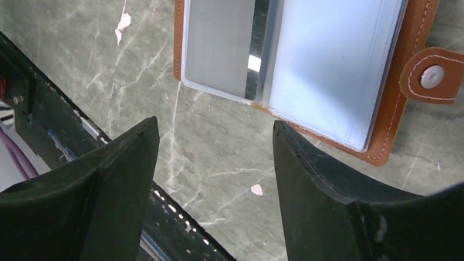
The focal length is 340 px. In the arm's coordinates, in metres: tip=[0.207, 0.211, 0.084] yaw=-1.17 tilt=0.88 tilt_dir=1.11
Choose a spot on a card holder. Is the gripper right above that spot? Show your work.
Card holder: pixel (330, 66)
Going straight down, the gripper lands at: (282, 96)
Offset right in the picture ≈ 0.029 m
Offset up in the picture ≈ 0.022 m
Picture right, in the arm's axes = (cos(yaw), sin(yaw)) = (cos(-1.17), sin(-1.17)) = (0.390, -0.921)
Picture up, in the arm's axes = (-sin(yaw), cos(yaw)) = (0.921, 0.390)
Move = offset right * picture right + offset up * picture up = 0.029 * (0.390, -0.921) + 0.022 * (0.921, 0.390) = (0.032, -0.018) m
Target = tip + move = (0.207, 0.211) + (0.032, -0.018) = (0.239, 0.193) m
Distance to move = sqrt(0.032^2 + (-0.018)^2) = 0.037 m
Lined up (within 0.02 m)? 0.037 >= 0.02, so no
